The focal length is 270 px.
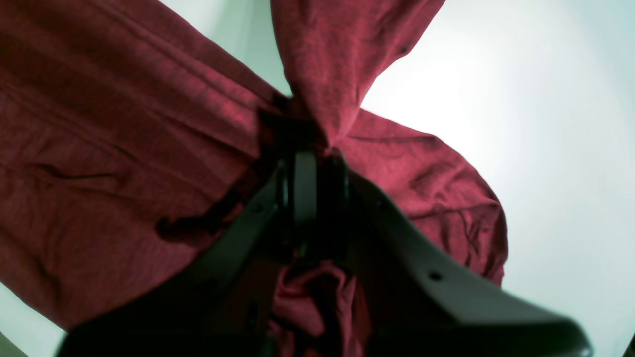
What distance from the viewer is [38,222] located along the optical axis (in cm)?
13.4

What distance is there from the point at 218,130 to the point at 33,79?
0.090 metres

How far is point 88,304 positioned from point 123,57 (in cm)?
12.6

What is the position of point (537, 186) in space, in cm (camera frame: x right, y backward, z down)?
(21.3, -26.2, 0.8)

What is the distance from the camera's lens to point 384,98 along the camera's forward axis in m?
0.209

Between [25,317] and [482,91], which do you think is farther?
[482,91]

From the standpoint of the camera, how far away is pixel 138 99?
0.139m

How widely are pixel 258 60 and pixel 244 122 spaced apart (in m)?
0.061

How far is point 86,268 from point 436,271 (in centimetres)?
16.7

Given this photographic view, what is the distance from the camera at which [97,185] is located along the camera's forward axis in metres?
0.139

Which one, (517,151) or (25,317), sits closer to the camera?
(25,317)

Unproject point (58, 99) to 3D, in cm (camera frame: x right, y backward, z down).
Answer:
(-12.9, -13.3, -4.0)

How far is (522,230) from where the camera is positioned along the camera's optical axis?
260 millimetres

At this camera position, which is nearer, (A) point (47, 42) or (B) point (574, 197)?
(A) point (47, 42)

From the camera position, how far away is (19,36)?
0.413ft

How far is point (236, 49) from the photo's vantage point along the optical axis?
0.177 m

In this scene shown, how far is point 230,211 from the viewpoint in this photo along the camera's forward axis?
0.151 m

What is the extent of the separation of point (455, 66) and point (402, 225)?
0.204 metres

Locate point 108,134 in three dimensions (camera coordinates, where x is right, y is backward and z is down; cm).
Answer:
(-10.8, -13.9, -2.3)

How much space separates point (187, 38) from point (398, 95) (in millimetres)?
149

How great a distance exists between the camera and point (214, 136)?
0.144 metres
